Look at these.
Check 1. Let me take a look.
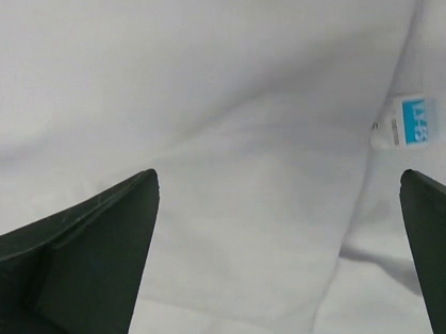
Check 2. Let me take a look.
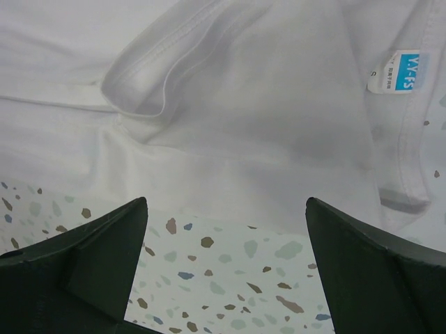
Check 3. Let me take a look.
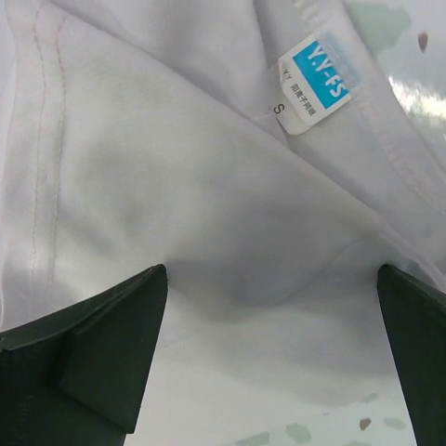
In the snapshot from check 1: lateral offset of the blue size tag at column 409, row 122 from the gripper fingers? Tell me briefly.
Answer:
Approximately 0.060 m right.
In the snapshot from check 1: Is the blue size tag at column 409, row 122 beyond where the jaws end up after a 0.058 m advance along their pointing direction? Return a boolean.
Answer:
False
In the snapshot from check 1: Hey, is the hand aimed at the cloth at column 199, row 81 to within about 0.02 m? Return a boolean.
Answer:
False
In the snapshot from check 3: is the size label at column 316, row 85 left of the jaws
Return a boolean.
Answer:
False
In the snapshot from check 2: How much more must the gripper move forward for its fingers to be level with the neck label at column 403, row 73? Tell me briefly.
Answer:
About 0.070 m, forward only.
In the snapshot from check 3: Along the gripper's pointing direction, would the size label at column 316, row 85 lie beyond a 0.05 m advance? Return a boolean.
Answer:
False
